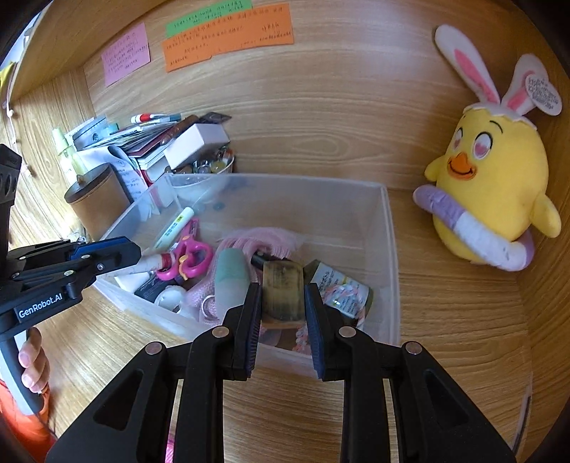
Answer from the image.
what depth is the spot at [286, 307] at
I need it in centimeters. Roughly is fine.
The spot at [286, 307] sits about 11 cm away.
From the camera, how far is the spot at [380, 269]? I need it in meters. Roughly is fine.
I'd say 0.15 m.
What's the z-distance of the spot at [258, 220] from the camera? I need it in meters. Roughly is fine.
Roughly 0.26 m.
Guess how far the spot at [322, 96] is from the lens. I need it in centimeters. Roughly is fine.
Looks like 24 cm.
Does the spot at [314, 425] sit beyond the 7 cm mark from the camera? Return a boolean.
True
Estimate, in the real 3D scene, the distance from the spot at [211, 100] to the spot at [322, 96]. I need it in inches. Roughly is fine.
7 in
